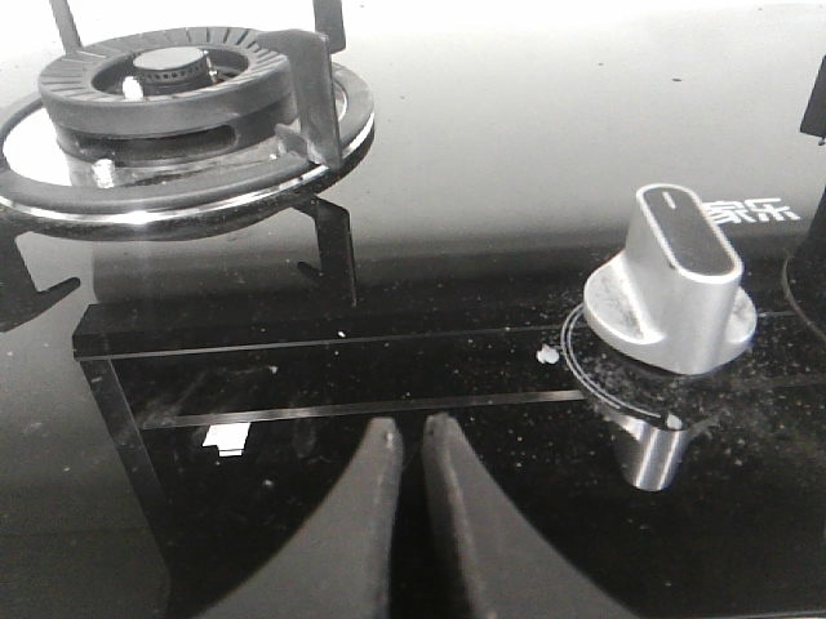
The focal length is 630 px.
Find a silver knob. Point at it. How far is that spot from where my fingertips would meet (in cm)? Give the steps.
Where the fingertips would meet: at (411, 464), depth ≈ 11.6 cm
Silver knob: at (666, 302), depth ≈ 14.8 cm
Forward = object depth − fingertip depth = 14.8 − 11.6 = 3.2 cm
Right of the fingertips ≈ 5.9 cm
Down from the fingertips ≈ -2.9 cm
Distance = √(forward² + right² + down²) = √(3.2² + 5.9² + (-2.9)²) = 7.3 cm
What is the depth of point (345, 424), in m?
0.162
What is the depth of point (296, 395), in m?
0.171
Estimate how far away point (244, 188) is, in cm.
24.8
